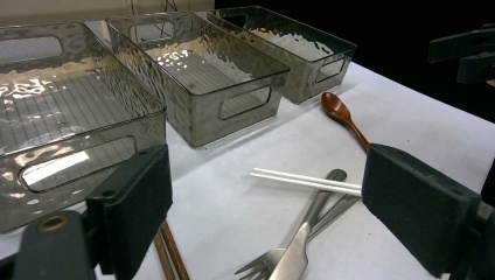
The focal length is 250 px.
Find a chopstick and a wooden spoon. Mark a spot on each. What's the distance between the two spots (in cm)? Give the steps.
Chopstick: at (166, 245), depth ≈ 21.6 cm
Wooden spoon: at (335, 110), depth ≈ 39.5 cm
Difference across the image ≈ 25.0 cm
Depth difference = 39.5 − 21.6 = 17.9 cm
Straight-line distance = √(difference across the image² + depth difference²) = √(25.0² + 17.9²) = 30.7 cm
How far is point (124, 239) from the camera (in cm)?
6.5
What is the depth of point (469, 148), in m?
0.39
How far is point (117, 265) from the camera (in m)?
0.07
